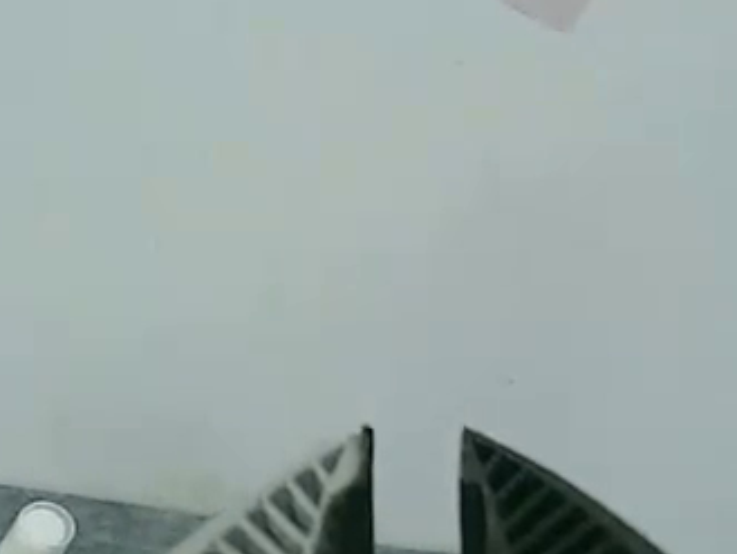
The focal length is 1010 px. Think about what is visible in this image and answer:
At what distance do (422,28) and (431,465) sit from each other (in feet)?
0.919

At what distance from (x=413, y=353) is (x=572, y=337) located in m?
0.105

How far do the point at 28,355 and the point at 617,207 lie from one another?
0.338m

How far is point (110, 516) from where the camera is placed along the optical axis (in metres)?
0.589

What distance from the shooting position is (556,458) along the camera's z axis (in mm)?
670

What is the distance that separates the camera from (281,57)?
51.6cm

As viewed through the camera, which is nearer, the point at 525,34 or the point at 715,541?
the point at 525,34

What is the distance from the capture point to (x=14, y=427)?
574 millimetres

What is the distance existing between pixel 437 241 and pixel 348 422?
0.419 ft

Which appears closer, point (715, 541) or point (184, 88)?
point (184, 88)

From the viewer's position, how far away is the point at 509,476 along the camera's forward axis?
0.380ft

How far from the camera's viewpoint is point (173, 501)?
0.617 m

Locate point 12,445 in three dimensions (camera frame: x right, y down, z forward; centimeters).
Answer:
(-19.1, 9.1, 57.8)

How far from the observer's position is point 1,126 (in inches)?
19.87

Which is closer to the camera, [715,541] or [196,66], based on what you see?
[196,66]

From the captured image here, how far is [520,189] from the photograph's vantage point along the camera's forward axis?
57.7 cm

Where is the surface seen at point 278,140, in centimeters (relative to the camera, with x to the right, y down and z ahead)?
(-4.6, -7.1, 53.4)

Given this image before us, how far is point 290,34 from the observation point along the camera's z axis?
20.13 inches

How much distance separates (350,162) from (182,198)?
0.088m

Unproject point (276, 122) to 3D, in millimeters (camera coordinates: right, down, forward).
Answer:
(-46, -79, 530)

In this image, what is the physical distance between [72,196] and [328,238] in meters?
0.130
